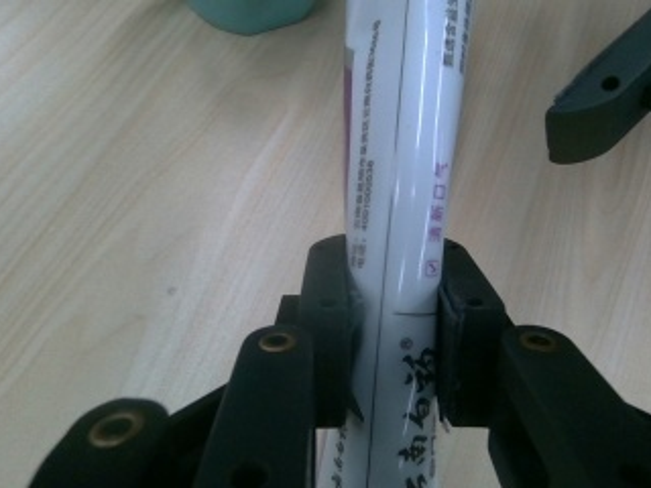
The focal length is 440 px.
Input: distance from camera to the tube at x=403, y=153?
Output: About 0.081 m.
Input: Could you estimate how far the point at x=336, y=326 is from the camera?
Output: About 0.075 m.
Input: Report the depth value at the point at x=649, y=127.
Output: About 0.230 m.
